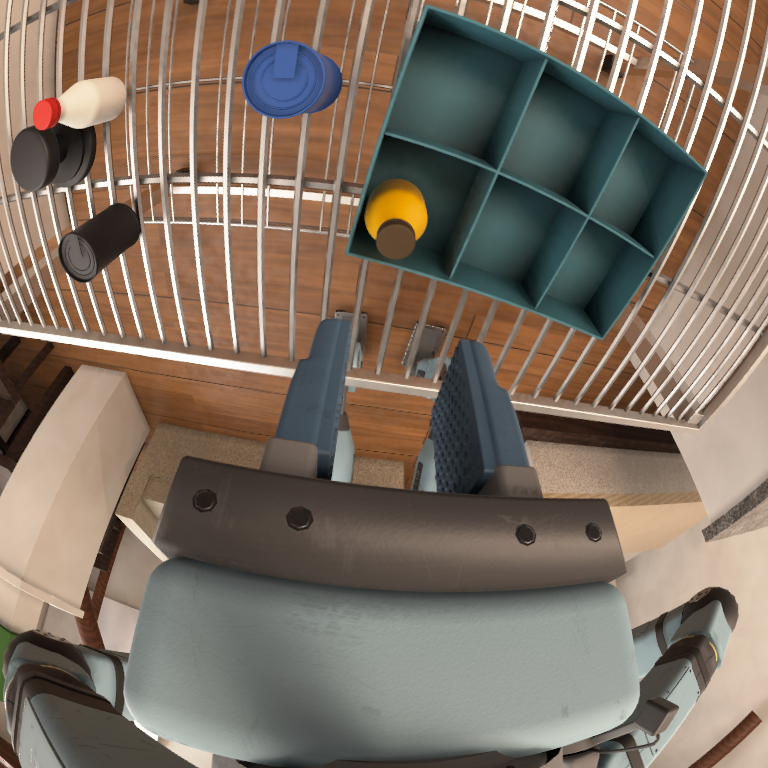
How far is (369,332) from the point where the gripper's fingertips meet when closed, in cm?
132.3

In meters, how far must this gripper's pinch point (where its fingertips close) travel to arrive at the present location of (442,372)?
0.835

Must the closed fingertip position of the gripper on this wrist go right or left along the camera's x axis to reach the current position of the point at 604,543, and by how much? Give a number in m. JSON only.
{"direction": "right", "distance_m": 0.043}

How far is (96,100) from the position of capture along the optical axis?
0.547 feet

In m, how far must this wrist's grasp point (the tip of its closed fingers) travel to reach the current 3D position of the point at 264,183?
0.255

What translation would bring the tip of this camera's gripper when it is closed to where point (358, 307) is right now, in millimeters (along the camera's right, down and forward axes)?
(-31, -74, 240)

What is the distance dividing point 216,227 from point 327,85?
1.155 m

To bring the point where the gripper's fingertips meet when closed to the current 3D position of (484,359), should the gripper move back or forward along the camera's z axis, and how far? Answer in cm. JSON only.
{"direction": "back", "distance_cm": 1.9}

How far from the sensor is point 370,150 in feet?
3.113

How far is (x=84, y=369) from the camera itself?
1.578 meters

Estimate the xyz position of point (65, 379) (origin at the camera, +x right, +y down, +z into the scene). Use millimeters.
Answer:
(-1869, -26, 1573)

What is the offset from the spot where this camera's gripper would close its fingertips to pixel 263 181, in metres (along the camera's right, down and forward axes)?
(-0.111, -0.175, 0.147)

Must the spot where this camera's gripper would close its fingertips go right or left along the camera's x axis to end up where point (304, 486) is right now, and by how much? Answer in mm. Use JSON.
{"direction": "left", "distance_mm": 19}

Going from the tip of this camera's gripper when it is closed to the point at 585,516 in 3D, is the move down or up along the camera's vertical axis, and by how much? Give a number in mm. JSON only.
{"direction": "down", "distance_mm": 34}

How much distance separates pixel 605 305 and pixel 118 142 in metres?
1.490

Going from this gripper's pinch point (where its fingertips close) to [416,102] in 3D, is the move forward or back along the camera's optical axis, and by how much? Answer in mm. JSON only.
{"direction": "forward", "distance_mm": 95}

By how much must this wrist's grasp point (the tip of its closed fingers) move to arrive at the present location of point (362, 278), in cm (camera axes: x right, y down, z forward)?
(-2.5, -9.9, 21.6)

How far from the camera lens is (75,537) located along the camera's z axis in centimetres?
118.8

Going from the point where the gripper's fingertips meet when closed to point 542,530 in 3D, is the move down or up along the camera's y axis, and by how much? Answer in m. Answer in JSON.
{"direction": "down", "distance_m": 0.034}

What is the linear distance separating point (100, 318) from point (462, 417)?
0.497m
